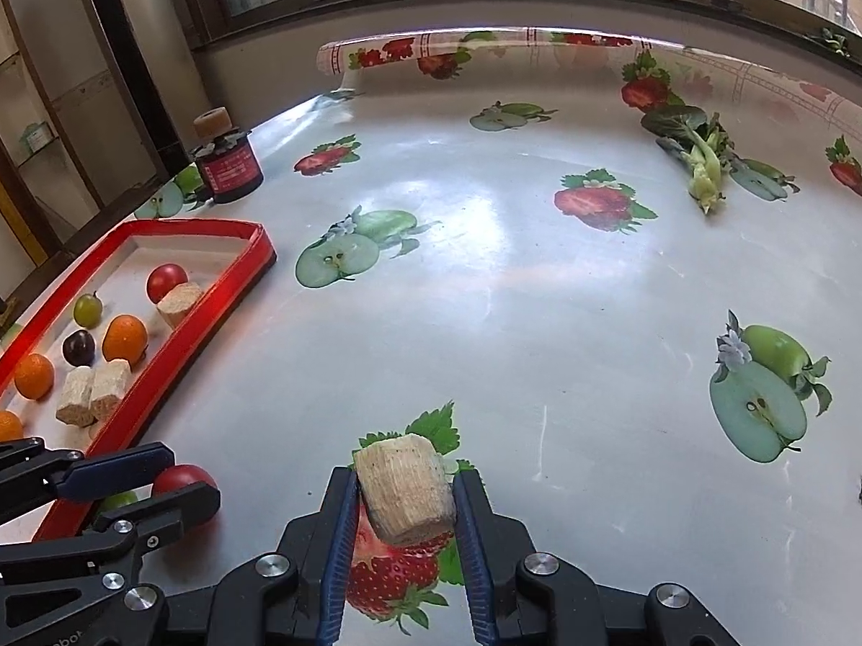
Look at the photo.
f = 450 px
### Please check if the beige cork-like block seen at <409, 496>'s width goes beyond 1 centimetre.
Yes.

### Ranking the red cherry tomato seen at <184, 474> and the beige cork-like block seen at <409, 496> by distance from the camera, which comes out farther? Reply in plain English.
The red cherry tomato is more distant.

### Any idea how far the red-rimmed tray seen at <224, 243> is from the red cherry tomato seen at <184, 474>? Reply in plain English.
That's roughly 20.7 centimetres.

